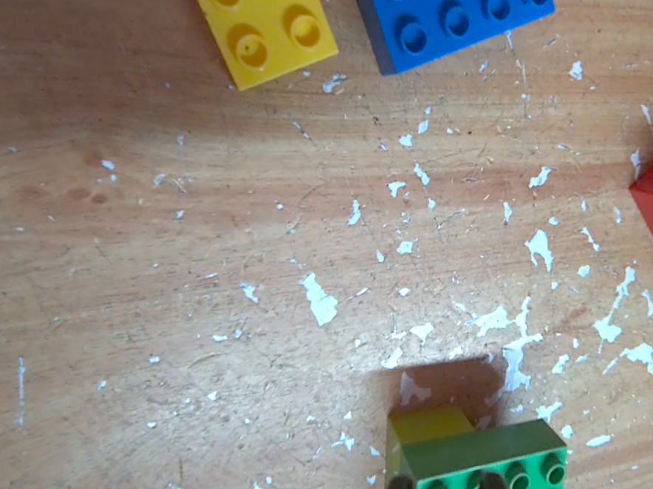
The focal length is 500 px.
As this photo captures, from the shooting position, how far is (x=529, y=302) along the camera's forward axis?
209mm

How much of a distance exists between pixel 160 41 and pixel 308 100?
0.046m

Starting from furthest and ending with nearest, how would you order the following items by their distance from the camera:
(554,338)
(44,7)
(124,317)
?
(554,338) > (124,317) > (44,7)

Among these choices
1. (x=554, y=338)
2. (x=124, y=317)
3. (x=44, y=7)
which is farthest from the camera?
(x=554, y=338)

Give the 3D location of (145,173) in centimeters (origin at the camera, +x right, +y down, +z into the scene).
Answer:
(-5.4, -2.1, 17.3)

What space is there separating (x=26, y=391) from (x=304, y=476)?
0.097 meters

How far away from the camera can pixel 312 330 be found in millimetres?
195

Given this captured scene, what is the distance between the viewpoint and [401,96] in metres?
0.179

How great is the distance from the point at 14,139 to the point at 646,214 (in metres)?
0.237

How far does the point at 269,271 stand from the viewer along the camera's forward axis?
18.7 centimetres

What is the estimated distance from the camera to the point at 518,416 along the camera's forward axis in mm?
223

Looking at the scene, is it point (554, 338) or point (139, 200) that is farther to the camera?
point (554, 338)

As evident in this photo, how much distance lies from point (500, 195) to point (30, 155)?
0.157 metres

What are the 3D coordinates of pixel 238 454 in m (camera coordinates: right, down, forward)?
(-0.029, 0.073, 0.202)

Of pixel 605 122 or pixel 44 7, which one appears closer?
pixel 44 7

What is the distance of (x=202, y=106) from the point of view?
0.171 m

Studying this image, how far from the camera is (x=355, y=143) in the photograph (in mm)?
181

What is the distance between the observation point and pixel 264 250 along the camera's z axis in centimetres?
18.5

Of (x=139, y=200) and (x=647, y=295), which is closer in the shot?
(x=139, y=200)

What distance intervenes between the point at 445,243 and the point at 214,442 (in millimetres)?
110

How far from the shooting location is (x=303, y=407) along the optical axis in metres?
0.202

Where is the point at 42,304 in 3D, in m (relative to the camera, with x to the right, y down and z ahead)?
(-0.083, 0.017, 0.179)

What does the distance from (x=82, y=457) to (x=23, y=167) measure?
0.091 meters
